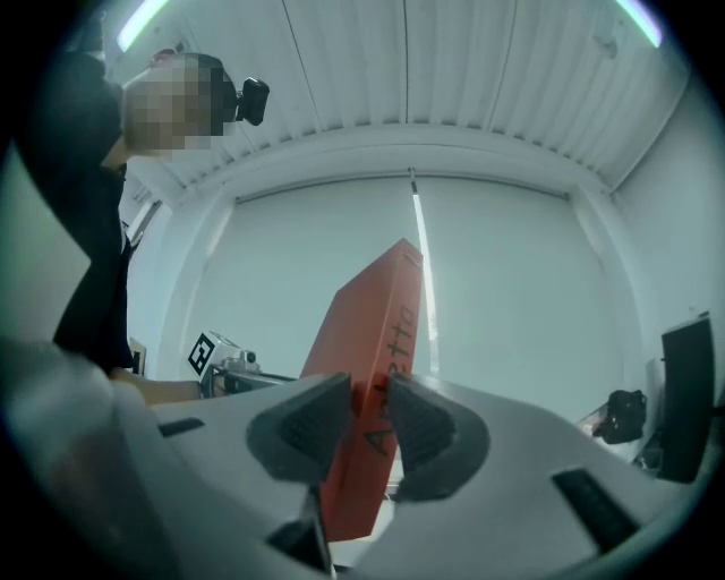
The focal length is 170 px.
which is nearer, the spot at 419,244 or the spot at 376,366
The spot at 376,366.

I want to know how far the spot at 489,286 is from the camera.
Approximately 0.83 meters.

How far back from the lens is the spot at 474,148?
Approximately 1.03 meters.

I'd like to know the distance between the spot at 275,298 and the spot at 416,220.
Approximately 0.99 meters.

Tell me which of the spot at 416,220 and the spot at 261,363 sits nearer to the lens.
The spot at 261,363.

